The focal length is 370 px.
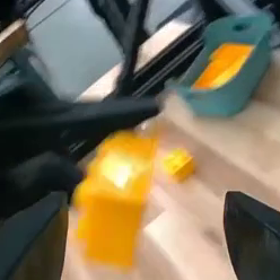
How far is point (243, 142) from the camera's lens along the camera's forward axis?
45.8 centimetres

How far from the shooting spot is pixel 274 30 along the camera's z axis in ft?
1.854

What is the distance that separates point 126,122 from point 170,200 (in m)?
0.292

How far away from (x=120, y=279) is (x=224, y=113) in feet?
0.830

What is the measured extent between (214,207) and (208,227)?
0.086 ft

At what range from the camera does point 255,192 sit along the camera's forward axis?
401 millimetres

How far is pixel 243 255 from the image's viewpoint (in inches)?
3.73

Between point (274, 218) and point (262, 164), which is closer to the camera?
point (274, 218)

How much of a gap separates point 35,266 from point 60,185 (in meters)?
0.109

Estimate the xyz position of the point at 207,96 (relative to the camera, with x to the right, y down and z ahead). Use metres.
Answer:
(0.087, -0.057, 0.492)

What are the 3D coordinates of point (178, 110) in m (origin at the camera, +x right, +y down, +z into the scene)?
(0.056, -0.045, 0.565)

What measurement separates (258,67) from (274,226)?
468 millimetres

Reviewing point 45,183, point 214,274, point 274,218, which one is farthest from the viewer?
point 214,274

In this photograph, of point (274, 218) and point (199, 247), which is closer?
point (274, 218)

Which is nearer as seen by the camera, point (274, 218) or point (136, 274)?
point (274, 218)

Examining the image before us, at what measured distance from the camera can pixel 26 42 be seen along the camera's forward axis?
1.578m

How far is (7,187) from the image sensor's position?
0.180 meters

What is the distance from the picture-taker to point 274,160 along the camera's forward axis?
1.371 ft

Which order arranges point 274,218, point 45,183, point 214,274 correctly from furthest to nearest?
point 214,274 → point 45,183 → point 274,218

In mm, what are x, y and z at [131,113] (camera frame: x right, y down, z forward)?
(-4, -12, 173)

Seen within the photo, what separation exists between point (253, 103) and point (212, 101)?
0.054 metres

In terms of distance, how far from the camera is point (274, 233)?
0.263 feet

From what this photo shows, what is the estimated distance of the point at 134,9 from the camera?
548 mm
